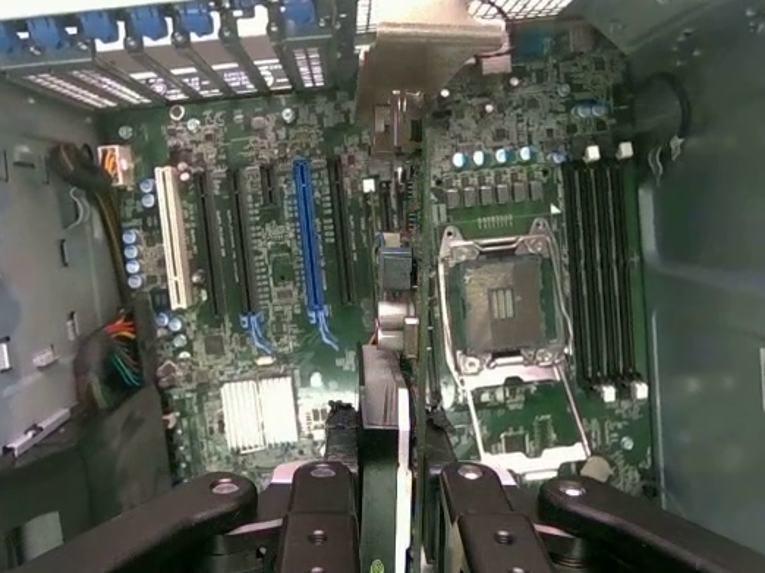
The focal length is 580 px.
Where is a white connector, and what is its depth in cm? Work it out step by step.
Position in the image: (164, 176)
Edge pixels: (166, 167), (182, 309)
Size in pixels = sqrt((182 - 166)^2 + (309 - 167)^2) = 143 px
Real size ≈ 8.4 cm
Depth = focal length * real size / size in pixels = 580 * 8.4 / 143 = 34.1 cm
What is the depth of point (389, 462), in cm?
12.9
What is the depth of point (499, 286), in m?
0.360
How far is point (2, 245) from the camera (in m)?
0.247
